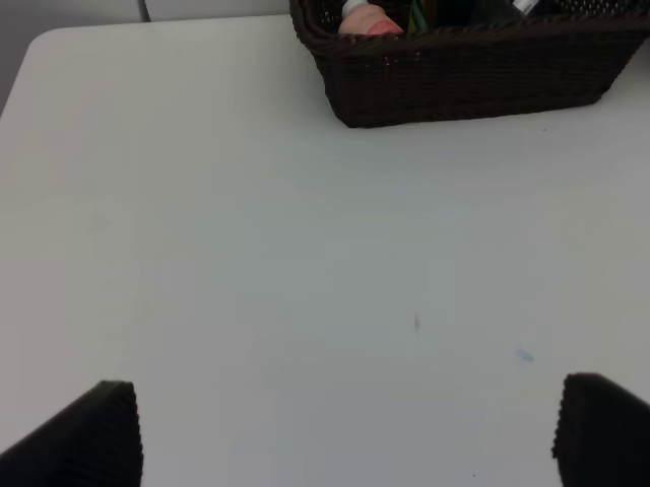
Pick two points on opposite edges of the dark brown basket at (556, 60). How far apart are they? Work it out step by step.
Real size ≈ 23.7 cm
Edges: (316, 63), (626, 63)
Size in the image = 626 − 316 = 310 px
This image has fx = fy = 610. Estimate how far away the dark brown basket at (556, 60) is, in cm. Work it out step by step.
Depth = focal length × real size ÷ size in the image = 610 × 23.7 ÷ 310 = 46.6 cm
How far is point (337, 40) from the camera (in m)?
0.424
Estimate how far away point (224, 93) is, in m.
0.553
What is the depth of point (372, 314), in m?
0.409
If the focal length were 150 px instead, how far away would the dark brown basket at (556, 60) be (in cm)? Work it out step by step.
Depth = focal length × real size ÷ size in the image = 150 × 23.7 ÷ 310 = 11.5 cm
